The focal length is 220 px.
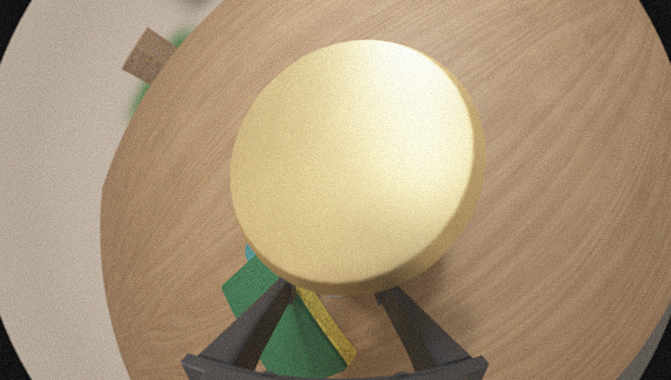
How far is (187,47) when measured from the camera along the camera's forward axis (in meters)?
0.45

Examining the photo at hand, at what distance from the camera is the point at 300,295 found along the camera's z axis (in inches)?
5.58

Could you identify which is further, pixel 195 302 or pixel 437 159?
pixel 195 302

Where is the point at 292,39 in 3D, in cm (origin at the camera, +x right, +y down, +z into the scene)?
(-5.6, -19.6, 24.0)

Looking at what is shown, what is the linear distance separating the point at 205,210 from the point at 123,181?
512 millimetres

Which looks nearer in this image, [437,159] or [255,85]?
[437,159]

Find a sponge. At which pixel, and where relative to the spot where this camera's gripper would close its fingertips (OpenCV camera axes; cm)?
[297, 330], offset (-2.6, 3.5, -0.7)

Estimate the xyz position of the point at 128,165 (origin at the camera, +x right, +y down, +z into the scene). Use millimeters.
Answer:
(-597, -72, 443)

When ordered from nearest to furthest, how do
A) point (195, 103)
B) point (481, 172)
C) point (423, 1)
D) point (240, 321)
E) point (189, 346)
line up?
1. point (481, 172)
2. point (240, 321)
3. point (423, 1)
4. point (189, 346)
5. point (195, 103)

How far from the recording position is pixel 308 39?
0.23m

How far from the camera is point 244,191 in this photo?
0.193ft

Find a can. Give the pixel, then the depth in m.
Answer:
(358, 168), 0.047 m

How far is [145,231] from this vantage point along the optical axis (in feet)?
1.00

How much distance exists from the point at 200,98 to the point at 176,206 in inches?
7.07

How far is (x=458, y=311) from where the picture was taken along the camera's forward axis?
11.7cm

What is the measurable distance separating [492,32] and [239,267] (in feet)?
1.12

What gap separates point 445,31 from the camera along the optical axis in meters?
0.16

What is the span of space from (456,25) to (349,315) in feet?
0.92

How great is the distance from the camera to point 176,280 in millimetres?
236
